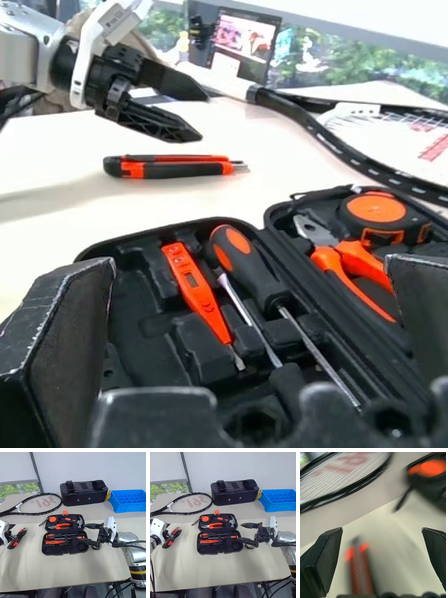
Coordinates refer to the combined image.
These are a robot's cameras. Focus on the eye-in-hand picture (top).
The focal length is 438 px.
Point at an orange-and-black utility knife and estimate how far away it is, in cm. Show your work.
Pixel: (174, 165)
Endpoints: (103, 167), (247, 167)
Span in pixels = 247 - 103 = 144 px
Physical span: about 15.2 cm
Depth = focal length * physical span / span in pixels = 438 * 15.2 / 144 = 46.2 cm
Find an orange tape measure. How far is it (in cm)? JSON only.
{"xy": [382, 216], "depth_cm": 34.3}
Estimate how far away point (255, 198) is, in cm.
42.8
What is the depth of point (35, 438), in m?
0.06
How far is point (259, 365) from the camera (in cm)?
24.2
